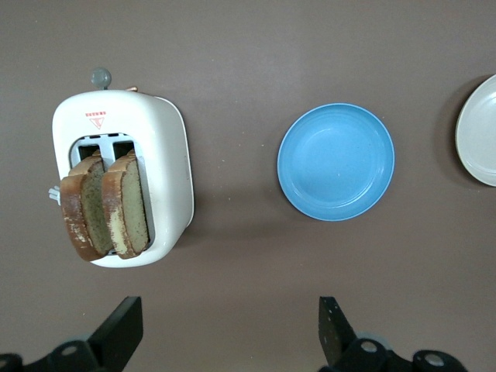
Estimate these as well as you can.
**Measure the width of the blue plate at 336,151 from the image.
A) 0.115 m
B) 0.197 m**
B) 0.197 m

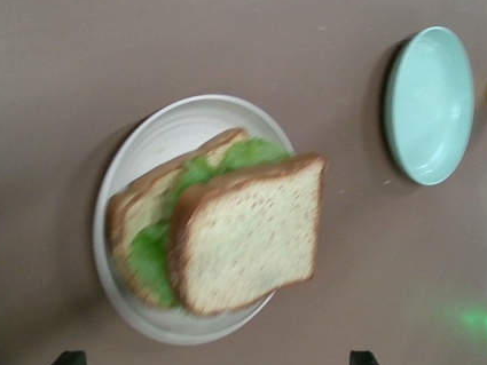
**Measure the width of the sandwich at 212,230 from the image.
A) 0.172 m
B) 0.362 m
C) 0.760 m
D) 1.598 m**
A) 0.172 m

